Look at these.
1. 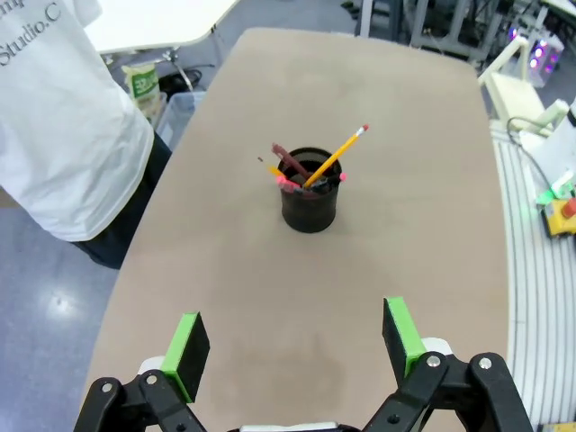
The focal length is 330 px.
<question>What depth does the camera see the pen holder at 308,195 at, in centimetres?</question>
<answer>about 39.8 centimetres</answer>
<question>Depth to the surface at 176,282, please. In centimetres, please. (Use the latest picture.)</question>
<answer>about 45.2 centimetres</answer>
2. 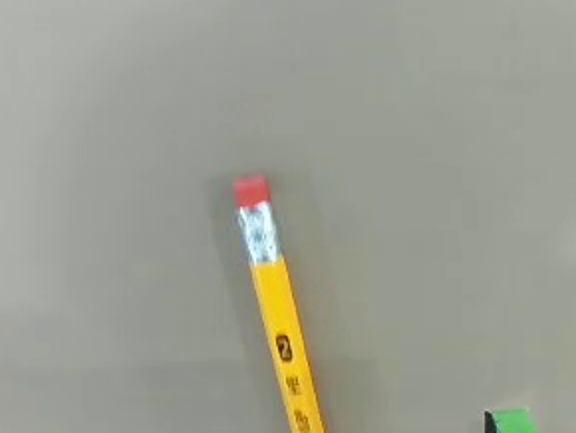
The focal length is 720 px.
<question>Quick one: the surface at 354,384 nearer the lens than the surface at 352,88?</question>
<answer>nope</answer>
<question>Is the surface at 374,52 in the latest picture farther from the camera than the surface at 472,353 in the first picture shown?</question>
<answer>nope</answer>
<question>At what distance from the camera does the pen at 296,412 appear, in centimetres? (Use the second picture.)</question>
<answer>about 16.3 centimetres</answer>
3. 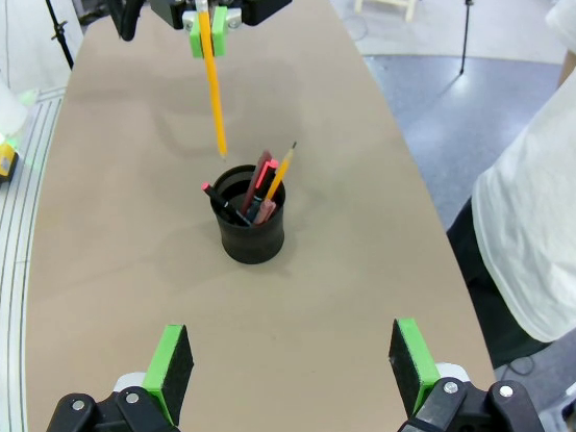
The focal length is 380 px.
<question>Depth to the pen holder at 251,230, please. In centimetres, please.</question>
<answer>about 40.8 centimetres</answer>
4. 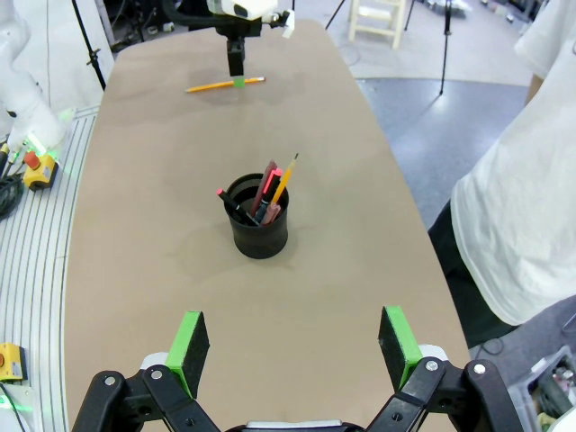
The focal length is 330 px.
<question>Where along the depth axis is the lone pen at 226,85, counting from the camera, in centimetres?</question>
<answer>about 67.4 centimetres</answer>
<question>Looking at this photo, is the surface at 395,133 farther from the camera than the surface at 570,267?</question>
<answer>yep</answer>
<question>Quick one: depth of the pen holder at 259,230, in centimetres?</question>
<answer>about 40.8 centimetres</answer>
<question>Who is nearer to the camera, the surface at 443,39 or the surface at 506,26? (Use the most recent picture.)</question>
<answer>the surface at 443,39</answer>
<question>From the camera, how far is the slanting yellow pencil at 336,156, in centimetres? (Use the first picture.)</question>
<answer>about 40.0 centimetres</answer>
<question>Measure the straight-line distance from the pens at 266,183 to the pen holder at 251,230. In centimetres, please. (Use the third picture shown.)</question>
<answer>about 5.8 centimetres</answer>
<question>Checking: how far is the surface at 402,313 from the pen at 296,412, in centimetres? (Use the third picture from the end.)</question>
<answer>about 3.4 centimetres</answer>
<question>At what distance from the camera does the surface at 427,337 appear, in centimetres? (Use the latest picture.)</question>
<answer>about 42.0 centimetres</answer>
